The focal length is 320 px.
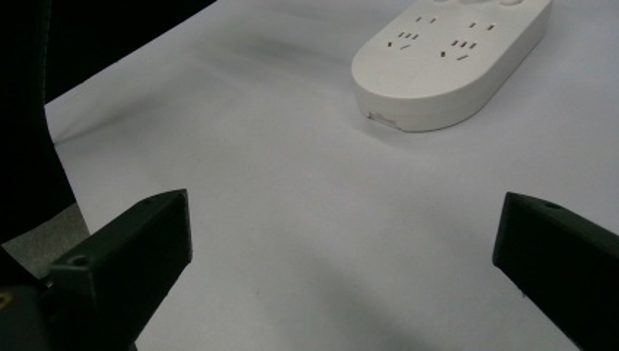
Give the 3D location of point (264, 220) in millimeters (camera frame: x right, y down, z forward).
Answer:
(-30, 30, 214)

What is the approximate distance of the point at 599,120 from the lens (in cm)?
18.4

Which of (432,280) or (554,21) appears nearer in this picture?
(432,280)

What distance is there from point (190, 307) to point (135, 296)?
5.38 inches

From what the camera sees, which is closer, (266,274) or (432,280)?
(432,280)

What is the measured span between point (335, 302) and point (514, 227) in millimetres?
106

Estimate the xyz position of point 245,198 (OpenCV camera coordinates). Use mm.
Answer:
(-46, 17, 232)

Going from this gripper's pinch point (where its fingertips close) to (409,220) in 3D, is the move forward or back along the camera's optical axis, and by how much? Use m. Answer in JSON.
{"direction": "forward", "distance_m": 0.069}

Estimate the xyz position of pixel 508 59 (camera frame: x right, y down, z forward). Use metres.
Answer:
(0.133, -0.077, 0.210)

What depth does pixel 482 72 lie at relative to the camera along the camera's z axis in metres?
0.195

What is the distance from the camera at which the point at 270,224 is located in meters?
0.210

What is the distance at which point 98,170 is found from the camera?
0.318 meters

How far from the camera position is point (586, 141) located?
17.9cm

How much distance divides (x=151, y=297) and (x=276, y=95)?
0.833 feet

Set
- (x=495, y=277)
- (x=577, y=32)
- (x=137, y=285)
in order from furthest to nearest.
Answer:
(x=577, y=32), (x=495, y=277), (x=137, y=285)

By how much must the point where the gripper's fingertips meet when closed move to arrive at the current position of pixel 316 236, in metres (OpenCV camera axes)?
(-0.004, 0.031, 0.081)

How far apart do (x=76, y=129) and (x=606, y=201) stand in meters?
0.503

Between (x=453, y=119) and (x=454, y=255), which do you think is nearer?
(x=454, y=255)

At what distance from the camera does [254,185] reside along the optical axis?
0.780 feet

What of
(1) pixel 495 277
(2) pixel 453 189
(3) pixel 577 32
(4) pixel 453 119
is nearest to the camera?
(1) pixel 495 277

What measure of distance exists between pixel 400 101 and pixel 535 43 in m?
0.122

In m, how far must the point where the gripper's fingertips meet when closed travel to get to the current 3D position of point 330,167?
0.114

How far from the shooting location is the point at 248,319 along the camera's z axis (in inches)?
6.83

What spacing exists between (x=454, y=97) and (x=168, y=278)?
187 mm

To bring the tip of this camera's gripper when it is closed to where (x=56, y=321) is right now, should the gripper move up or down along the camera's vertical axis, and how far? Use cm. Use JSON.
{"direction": "down", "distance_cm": 1.8}

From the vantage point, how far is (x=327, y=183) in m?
0.217

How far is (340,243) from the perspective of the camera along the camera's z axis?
0.186 m
